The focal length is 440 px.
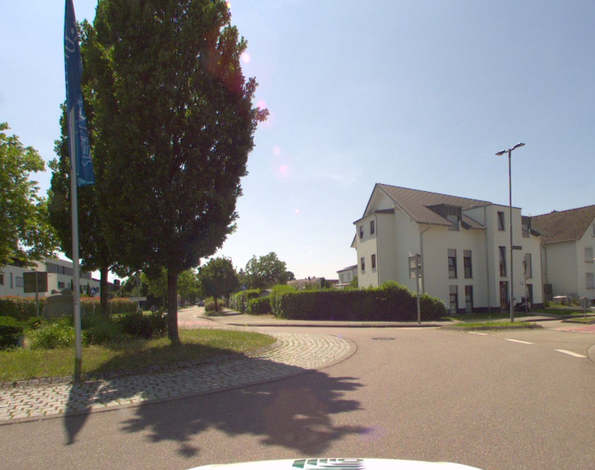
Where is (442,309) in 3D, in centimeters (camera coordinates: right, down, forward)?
(929, 465, 2686)

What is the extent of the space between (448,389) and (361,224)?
3331 cm

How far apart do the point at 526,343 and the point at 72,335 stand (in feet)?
41.0

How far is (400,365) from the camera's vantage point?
8.62m

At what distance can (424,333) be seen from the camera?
50.9 feet

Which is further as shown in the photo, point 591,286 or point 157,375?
point 591,286

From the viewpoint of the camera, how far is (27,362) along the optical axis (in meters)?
8.61

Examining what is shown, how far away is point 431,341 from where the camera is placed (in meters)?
13.2

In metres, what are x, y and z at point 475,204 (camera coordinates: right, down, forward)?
(17.40, -2.86, 42.06)

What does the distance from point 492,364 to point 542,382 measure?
1826 mm

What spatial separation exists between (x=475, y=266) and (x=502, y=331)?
62.5ft

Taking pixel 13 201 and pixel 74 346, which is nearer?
pixel 74 346

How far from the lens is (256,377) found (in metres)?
7.49

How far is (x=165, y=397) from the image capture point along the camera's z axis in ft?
20.3

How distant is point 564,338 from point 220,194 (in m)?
12.2

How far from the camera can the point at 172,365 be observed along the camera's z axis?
334 inches

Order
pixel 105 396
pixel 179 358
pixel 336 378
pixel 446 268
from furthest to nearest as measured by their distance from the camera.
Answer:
pixel 446 268 > pixel 179 358 > pixel 336 378 > pixel 105 396

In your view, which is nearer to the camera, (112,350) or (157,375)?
(157,375)

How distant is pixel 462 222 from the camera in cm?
3429

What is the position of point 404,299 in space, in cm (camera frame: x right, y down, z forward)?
(673, 398, 2657)

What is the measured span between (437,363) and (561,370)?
2.29m

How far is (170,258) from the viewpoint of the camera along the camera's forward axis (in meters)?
10.4

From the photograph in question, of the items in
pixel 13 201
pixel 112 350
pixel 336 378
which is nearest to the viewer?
pixel 336 378
